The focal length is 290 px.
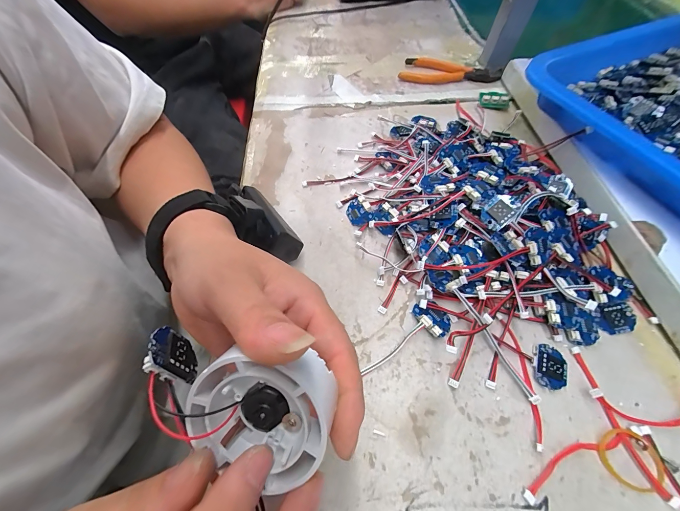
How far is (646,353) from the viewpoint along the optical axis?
0.669 ft

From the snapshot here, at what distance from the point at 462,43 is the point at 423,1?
0.188 metres

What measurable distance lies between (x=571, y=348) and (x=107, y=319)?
0.299 meters

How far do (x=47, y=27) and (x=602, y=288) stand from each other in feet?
1.299

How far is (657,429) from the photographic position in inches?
6.95

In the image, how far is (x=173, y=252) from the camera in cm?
16.1

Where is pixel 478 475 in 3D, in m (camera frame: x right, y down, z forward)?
(0.081, 0.128, 0.167)

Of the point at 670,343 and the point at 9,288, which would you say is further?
the point at 670,343

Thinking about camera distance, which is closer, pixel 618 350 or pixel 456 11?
pixel 618 350

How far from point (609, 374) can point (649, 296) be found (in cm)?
7.6

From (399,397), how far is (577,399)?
11.8 cm

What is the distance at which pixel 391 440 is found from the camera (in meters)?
0.175

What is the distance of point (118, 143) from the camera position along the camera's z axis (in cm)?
21.9

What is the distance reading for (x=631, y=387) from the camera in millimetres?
193

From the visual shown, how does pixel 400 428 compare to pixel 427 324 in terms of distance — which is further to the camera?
pixel 427 324

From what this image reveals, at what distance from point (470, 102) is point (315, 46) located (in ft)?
0.845

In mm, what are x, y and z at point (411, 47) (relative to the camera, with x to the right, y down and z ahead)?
(114, -332, 457)

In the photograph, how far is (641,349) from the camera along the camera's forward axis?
205 mm

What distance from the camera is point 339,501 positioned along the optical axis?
16.0 cm

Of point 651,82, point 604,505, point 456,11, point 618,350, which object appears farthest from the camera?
point 456,11

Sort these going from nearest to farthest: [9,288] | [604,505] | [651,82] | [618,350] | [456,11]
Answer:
[9,288] → [604,505] → [618,350] → [651,82] → [456,11]

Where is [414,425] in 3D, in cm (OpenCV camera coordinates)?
(4.7, 10.7, 17.9)

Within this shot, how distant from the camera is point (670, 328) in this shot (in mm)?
205
